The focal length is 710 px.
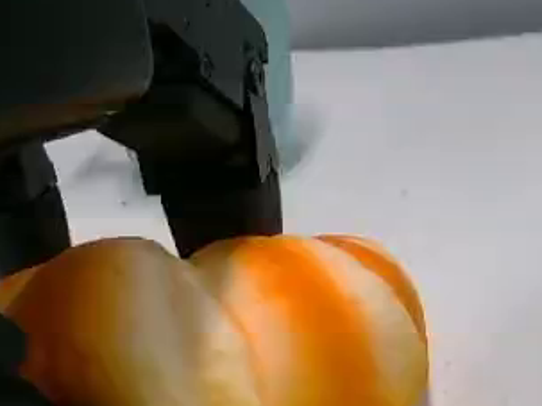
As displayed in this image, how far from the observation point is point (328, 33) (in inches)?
14.87

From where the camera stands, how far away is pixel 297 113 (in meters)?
0.303

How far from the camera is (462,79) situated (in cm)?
31.2

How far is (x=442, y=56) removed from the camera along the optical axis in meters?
0.340

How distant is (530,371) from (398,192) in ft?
0.290

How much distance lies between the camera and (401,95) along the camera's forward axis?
0.306m

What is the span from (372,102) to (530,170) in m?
0.085

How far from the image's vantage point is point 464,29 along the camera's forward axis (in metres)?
0.369

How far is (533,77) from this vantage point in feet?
0.986

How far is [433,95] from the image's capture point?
301 millimetres

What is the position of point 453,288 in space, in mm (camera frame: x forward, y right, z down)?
(183, 45, 22)

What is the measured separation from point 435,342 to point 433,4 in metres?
0.239

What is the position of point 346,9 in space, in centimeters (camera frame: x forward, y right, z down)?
(37.1, 3.6, -9.5)

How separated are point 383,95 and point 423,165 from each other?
6.9cm

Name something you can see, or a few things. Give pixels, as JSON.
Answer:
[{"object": "bread", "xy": [237, 358]}]
